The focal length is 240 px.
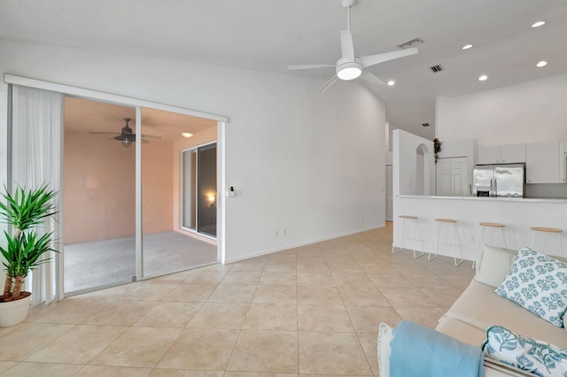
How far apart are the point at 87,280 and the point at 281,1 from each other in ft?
14.0

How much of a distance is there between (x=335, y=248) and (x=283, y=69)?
3.65 meters

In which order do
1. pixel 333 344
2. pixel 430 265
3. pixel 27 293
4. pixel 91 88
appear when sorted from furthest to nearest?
pixel 430 265 > pixel 91 88 > pixel 27 293 > pixel 333 344

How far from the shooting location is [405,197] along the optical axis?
4.95 metres

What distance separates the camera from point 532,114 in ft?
18.6

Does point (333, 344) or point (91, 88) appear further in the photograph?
point (91, 88)

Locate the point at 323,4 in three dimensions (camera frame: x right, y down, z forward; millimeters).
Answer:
(452, -2059, 2730)

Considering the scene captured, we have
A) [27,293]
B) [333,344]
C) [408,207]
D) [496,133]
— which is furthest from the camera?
[496,133]

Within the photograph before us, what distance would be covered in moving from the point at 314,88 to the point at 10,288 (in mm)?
5532

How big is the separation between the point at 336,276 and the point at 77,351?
2879 millimetres

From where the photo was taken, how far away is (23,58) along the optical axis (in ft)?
8.43

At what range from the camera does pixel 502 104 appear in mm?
6035

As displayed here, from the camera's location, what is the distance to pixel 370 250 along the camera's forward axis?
16.0 ft

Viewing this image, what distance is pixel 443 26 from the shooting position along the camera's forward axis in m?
3.45

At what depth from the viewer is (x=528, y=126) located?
18.7ft

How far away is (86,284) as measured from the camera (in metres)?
3.21

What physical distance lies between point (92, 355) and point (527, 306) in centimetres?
324

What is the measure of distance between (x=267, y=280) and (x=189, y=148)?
4.20 m

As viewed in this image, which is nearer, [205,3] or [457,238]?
[205,3]

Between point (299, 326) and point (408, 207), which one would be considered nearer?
point (299, 326)

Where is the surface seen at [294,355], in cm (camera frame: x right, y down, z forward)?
(9, 130, 190)

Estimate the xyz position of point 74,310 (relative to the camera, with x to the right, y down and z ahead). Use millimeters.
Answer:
(-2202, 1285, 2572)

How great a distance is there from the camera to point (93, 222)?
5.35 meters
